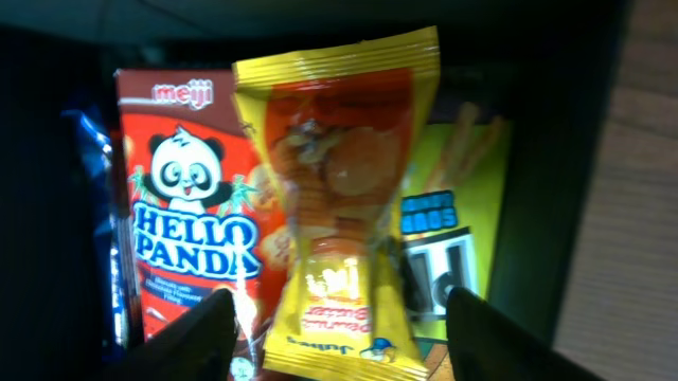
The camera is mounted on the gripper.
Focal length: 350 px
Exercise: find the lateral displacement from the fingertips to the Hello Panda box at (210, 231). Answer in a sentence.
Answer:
Compared with the fingertips, the Hello Panda box sits off to the side by 0.048 meters left.
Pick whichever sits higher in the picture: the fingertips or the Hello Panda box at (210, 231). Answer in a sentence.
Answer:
In the picture, the Hello Panda box at (210, 231) appears higher than the fingertips.
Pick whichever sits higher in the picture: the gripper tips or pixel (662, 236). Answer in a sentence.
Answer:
Pixel (662, 236) is higher in the picture.
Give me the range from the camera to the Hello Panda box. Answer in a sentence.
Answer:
The Hello Panda box lies at roughly 0.132 meters from the camera.
